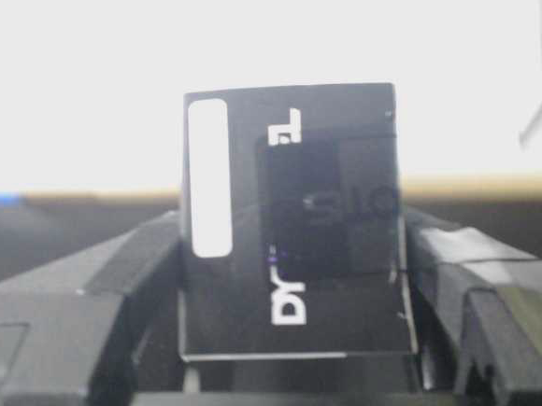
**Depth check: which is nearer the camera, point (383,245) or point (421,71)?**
Point (383,245).

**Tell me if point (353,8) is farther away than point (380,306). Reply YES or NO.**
YES

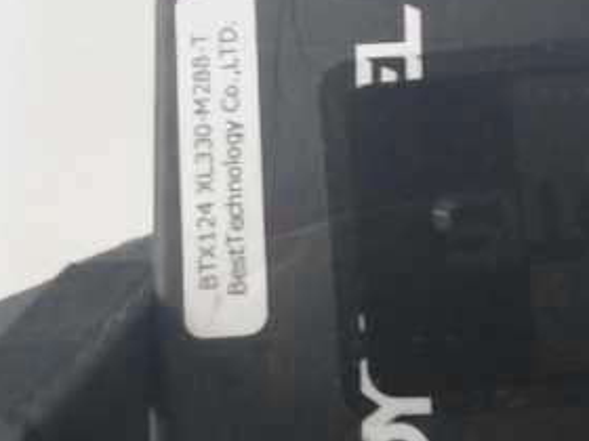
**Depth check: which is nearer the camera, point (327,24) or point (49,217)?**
Point (327,24).

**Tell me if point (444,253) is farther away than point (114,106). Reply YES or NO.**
NO

